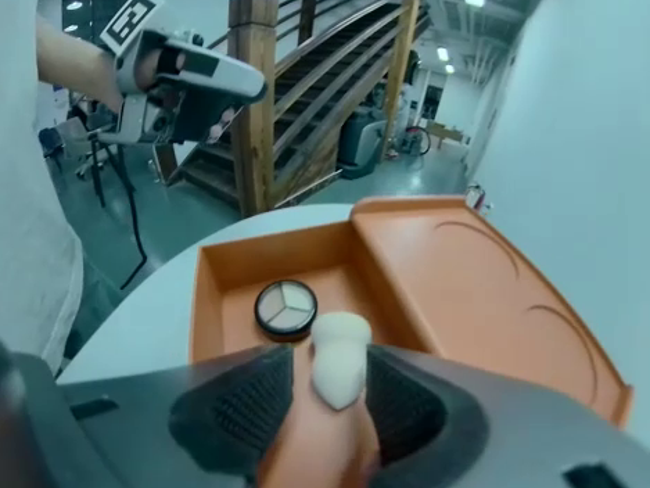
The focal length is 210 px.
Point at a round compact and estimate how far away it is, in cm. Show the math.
Location: (286, 311)
Opposite edges: (255, 310), (316, 310)
Apparent size = 316 − 255 = 61 px
Physical size ≈ 4.7 cm
Depth = focal length × physical size / apparent size = 210 × 4.7 / 61 = 16.2 cm
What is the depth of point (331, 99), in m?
1.584
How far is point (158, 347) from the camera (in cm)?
13.2
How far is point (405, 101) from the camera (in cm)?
248.8
